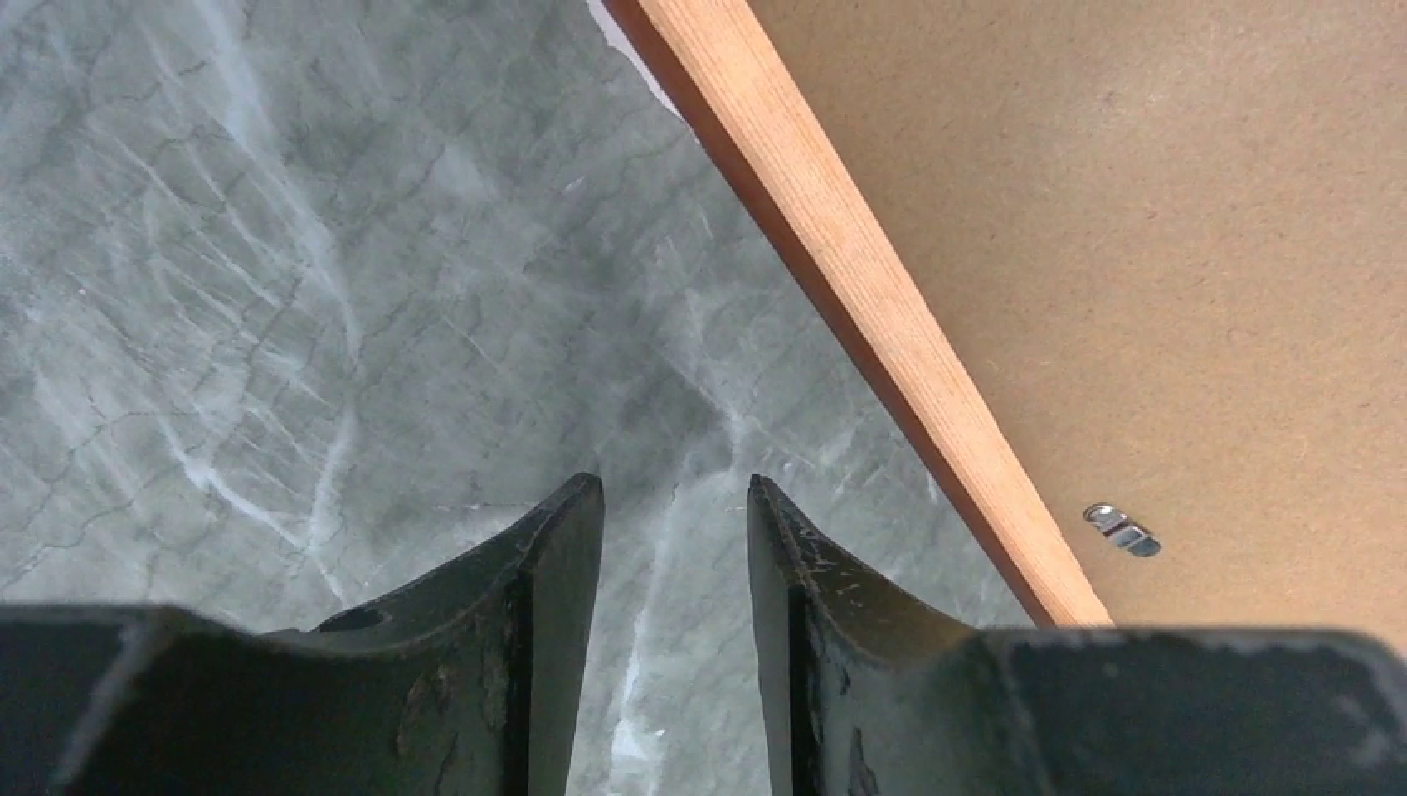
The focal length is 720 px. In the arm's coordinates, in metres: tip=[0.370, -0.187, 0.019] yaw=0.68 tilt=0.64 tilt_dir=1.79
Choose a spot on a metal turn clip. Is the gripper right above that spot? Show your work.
Metal turn clip: pixel (1122, 528)
Where the gripper would land: (662, 471)
Error right in the picture ≈ 0.128 m
Error up in the picture ≈ -0.031 m
Picture right, in the arm's axes = (cos(yaw), sin(yaw)) = (cos(0.68), sin(0.68)) = (0.778, 0.629)
Picture up, in the arm's axes = (-sin(yaw), cos(yaw)) = (-0.629, 0.778)
Move = error right * picture right + error up * picture up = 0.128 * (0.778, 0.629) + (-0.031) * (-0.629, 0.778) = (0.119, 0.056) m
New position = tip + move = (0.370, -0.187) + (0.119, 0.056) = (0.489, -0.131) m
Length of the move = sqrt(0.119^2 + 0.056^2) = 0.132 m
Lined up (within 0.02 m)? 0.132 >= 0.02, so no
